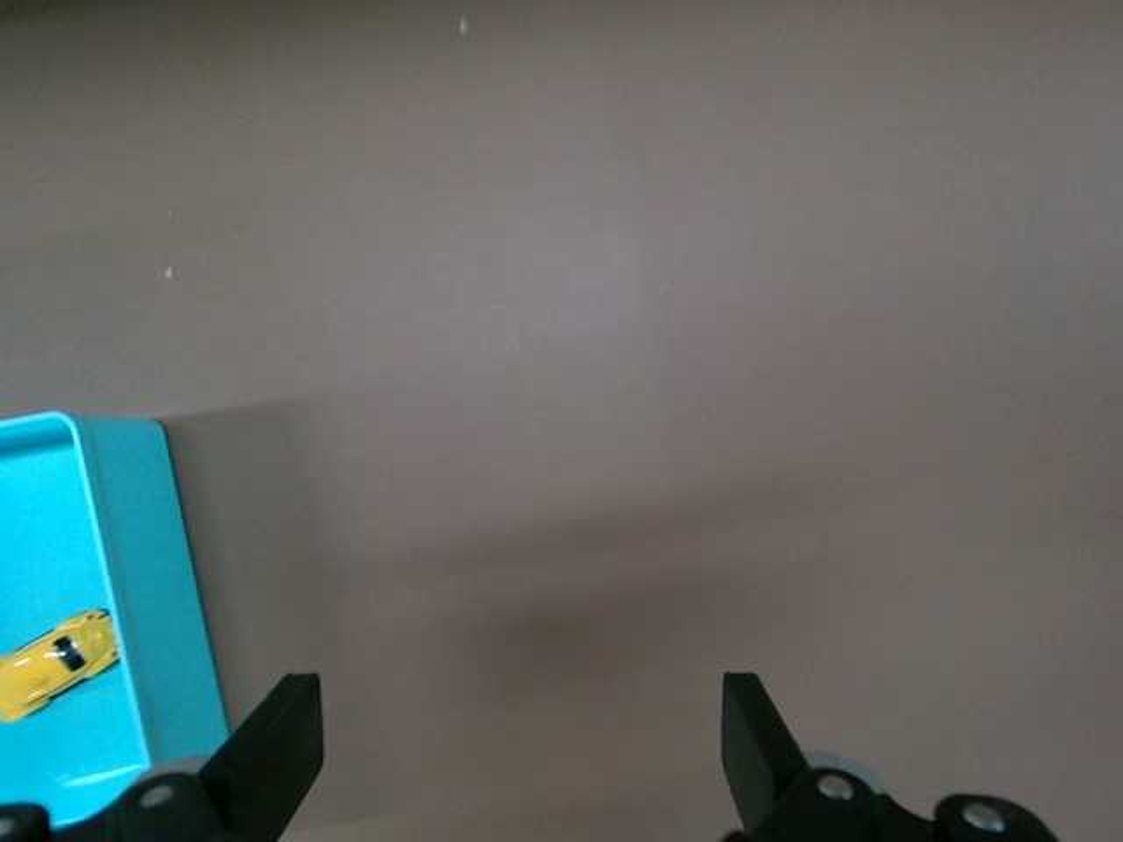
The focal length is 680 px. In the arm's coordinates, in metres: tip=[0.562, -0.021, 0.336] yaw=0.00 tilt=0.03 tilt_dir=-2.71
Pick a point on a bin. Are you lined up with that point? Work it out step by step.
Bin: pixel (160, 579)
Going straight down, the gripper lands at: (566, 465)
Offset right in the image: about -0.283 m
Offset up in the image: about -0.069 m
Image right, in the arm's axes = (cos(yaw), sin(yaw)) = (cos(0.00), sin(0.00)) = (1.000, 0.000)
Image up, in the arm's axes = (-sin(yaw), cos(yaw)) = (0.000, 1.000)
Move = offset right * image right + offset up * image up = -0.283 * (1.000, 0.000) + (-0.069) * (0.000, 1.000) = (-0.283, -0.069) m
New position = tip + move = (0.562, -0.021) + (-0.283, -0.069) = (0.279, -0.090) m
Length of the move = sqrt((-0.283)^2 + (-0.069)^2) = 0.291 m
Lined up (within 0.02 m)? 0.291 >= 0.02, so no
